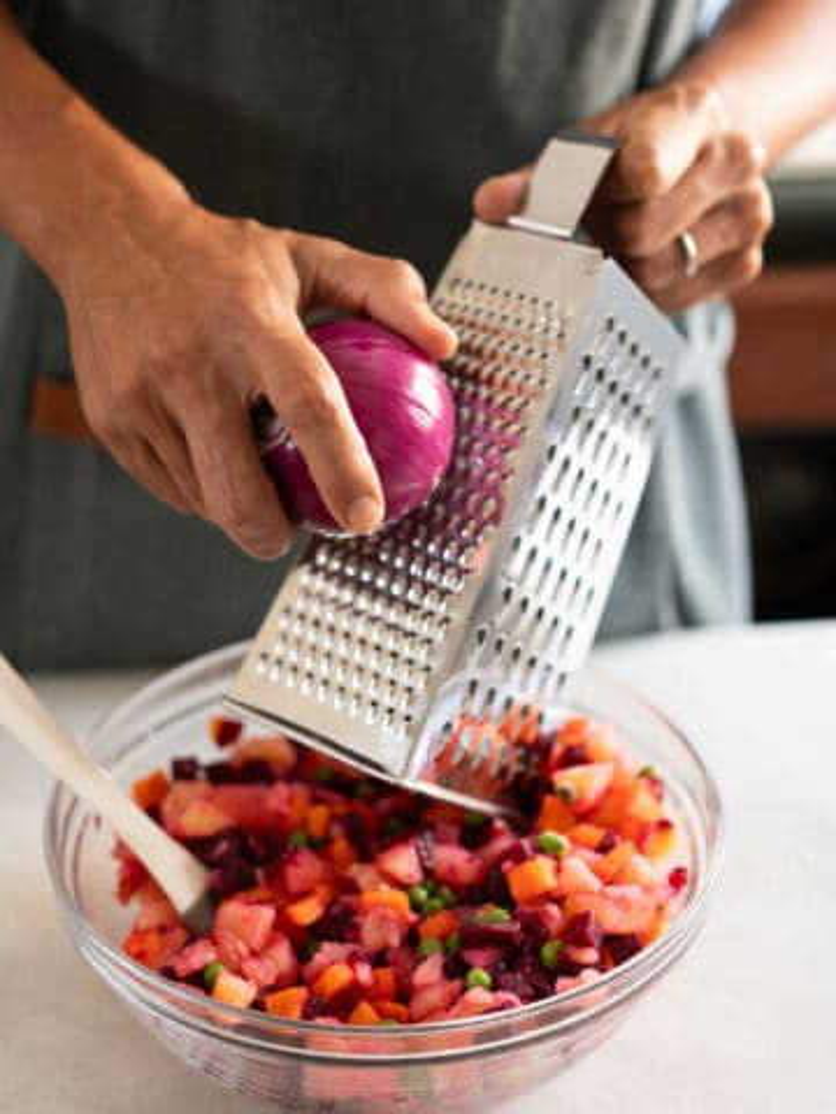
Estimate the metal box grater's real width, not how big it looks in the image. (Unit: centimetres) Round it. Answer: 11
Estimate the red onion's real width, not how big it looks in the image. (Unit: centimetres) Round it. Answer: 7
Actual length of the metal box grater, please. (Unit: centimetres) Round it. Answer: 23
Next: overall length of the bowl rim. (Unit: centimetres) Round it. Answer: 21
